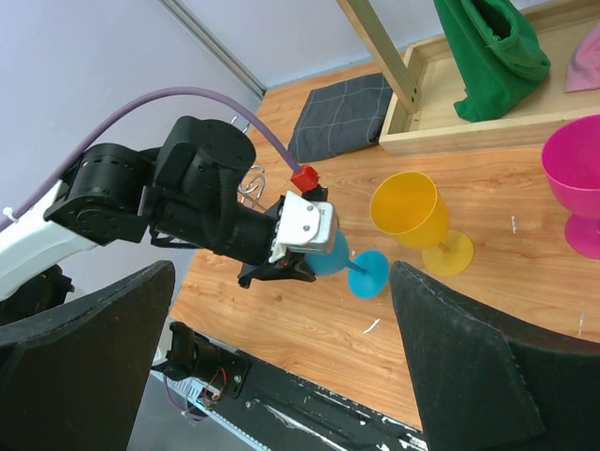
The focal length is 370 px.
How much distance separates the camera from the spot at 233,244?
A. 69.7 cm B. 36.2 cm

B

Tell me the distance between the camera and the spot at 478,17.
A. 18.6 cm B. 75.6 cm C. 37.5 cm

C

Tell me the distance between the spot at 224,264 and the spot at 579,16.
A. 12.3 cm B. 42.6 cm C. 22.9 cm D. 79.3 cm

D

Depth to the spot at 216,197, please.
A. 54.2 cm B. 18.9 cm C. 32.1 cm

C

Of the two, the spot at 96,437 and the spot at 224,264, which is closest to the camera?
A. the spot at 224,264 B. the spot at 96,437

B

